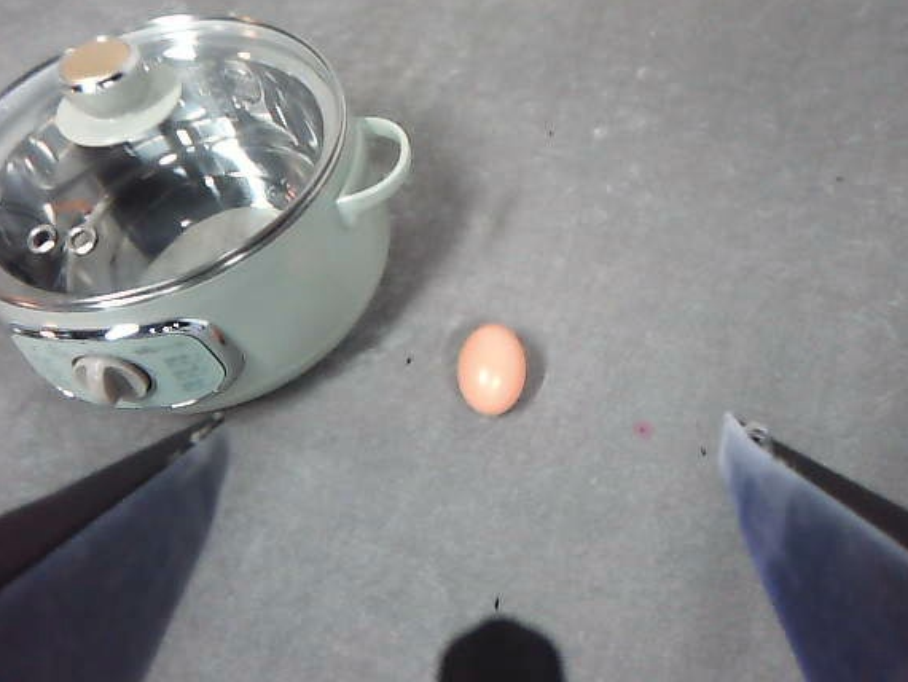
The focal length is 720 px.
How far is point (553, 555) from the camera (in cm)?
40.0
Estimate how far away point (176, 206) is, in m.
0.518
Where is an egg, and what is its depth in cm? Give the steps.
Position in the image: (491, 356)
Edges: (492, 324), (492, 415)
Size in the image = 415 - 324 = 91 px
Actual size ≈ 5.7 cm
Distance from the camera = focal length · actual size / size in the image = 720 · 5.7 / 91 = 45.1 cm
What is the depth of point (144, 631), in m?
0.100
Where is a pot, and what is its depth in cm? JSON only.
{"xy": [183, 231], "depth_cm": 52.8}
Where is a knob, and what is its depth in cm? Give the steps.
Position in the image: (113, 380)
Edges: (77, 380), (150, 380)
Size in the image = 150 - 77 = 73 px
Actual size ≈ 4.0 cm
Distance from the camera = focal length · actual size / size in the image = 720 · 4.0 / 73 = 39.5 cm
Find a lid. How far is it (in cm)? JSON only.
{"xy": [137, 164], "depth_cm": 48.8}
